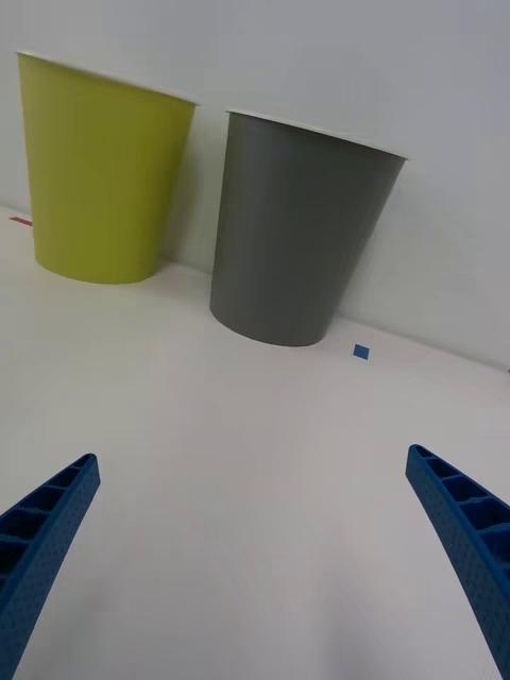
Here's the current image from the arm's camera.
### Please identify which of the point at (343,49) and the point at (248,622) is nearest the camera.
[a] the point at (248,622) [b] the point at (343,49)
[a]

### Which is further into the scene, the point at (171,460) or the point at (157,92)?
[a] the point at (157,92) [b] the point at (171,460)
[a]

### Depth of the point at (41,319) from the viewer?
[a] 176 millimetres [b] 271 millimetres [c] 115 millimetres [d] 416 millimetres
[d]

### Tell me how far into the scene the point at (472,410) sits, measured from the camera.
[a] 467 millimetres [b] 236 millimetres [c] 927 millimetres
[a]

### The point at (116,142) is how far from the camera?
[a] 440 millimetres [b] 248 millimetres [c] 781 millimetres
[a]

